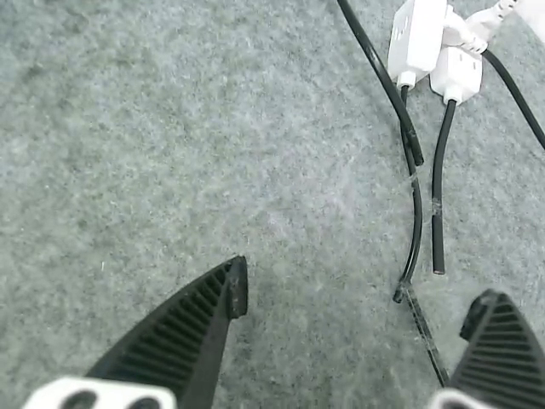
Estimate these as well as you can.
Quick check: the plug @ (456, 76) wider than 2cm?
Yes
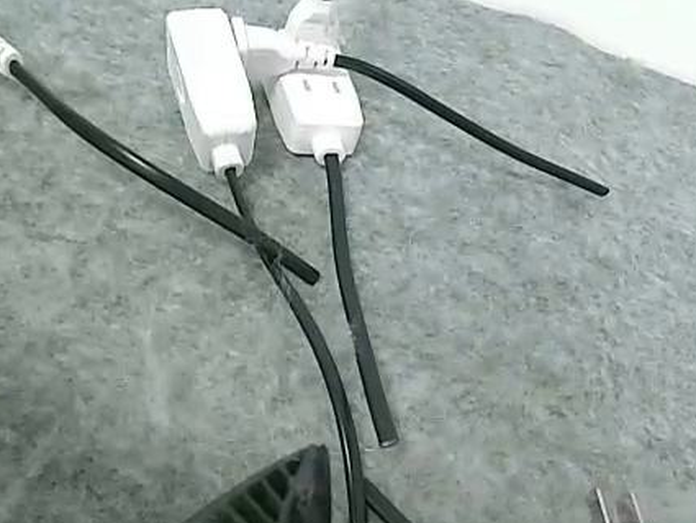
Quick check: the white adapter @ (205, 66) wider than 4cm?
No
